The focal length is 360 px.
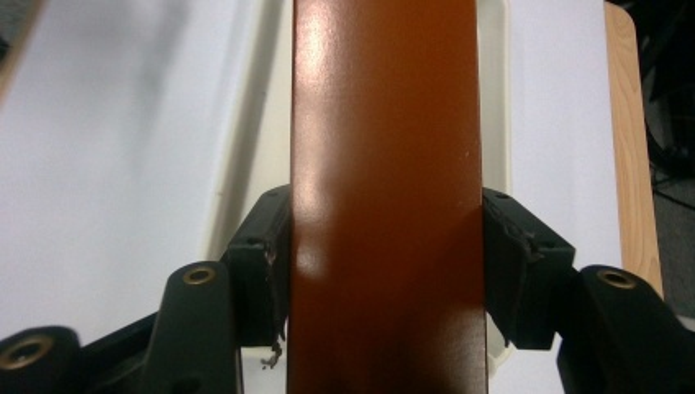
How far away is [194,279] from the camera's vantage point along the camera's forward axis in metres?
0.062

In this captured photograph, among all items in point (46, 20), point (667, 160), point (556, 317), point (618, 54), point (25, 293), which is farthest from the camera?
point (667, 160)

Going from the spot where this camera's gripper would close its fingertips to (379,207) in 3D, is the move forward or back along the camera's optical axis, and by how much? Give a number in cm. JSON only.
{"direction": "back", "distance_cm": 3.5}

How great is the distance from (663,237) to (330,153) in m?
1.624

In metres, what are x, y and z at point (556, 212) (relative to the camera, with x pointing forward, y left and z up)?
(0.323, -0.191, -0.015)

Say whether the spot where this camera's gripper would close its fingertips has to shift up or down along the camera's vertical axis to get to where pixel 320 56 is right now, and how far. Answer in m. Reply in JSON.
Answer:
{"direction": "up", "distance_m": 0.040}

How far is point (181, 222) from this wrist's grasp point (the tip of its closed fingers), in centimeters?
17.1

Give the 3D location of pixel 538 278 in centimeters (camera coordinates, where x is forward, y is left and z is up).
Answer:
(6.4, -3.5, -1.5)

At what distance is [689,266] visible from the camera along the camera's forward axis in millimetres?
1247

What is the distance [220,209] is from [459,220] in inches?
6.56

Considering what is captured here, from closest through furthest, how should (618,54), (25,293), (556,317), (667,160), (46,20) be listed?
(556,317) → (25,293) → (46,20) → (618,54) → (667,160)

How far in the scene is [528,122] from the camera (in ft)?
1.108

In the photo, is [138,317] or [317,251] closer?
[317,251]

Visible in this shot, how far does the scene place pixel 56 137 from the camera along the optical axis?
226 mm

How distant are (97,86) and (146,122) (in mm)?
40

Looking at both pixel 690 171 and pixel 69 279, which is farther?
pixel 690 171

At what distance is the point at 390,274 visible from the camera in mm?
76

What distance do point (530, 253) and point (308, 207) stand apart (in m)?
0.044

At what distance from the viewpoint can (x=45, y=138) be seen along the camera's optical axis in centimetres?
22.4

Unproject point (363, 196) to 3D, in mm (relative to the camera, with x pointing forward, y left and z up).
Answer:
(78, -4, 0)

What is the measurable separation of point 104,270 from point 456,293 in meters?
0.224

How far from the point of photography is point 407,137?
0.079 metres

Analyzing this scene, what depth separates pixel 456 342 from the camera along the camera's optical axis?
0.246ft

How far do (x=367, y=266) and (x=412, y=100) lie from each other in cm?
3.8

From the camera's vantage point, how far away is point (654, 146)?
4.362 ft

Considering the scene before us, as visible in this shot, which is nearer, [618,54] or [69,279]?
[69,279]

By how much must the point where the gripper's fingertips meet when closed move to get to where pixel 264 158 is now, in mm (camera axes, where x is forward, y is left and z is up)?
(146, 68, 34)
